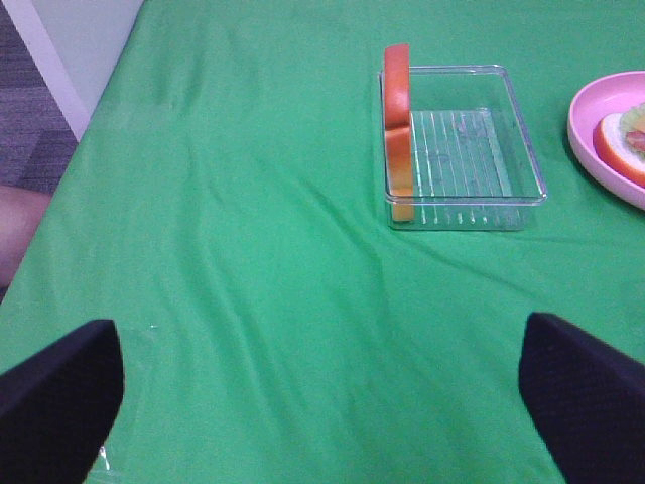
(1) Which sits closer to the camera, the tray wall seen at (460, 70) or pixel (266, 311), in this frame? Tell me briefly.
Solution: pixel (266, 311)
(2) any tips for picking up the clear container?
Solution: Grip it gently by a side wall and keep it level so the orange piece doesn't fall off.
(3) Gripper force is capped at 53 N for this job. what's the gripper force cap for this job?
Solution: 53 N
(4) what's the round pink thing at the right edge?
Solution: A pink plate
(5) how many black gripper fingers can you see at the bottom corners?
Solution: There are two black gripper fingers.
